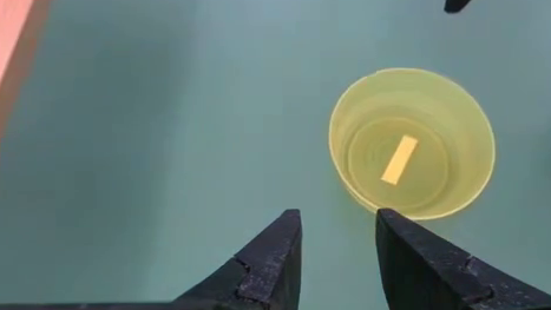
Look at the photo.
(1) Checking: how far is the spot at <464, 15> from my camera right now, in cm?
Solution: Estimated at 36.2cm.
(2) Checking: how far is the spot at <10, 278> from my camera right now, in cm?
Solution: Estimated at 30.4cm.
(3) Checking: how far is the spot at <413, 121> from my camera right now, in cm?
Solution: Estimated at 31.5cm.
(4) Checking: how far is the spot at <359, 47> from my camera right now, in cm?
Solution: Estimated at 35.8cm.
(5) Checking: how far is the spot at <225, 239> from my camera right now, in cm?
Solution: Estimated at 30.0cm.
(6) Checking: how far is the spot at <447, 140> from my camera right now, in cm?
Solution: Estimated at 30.3cm.
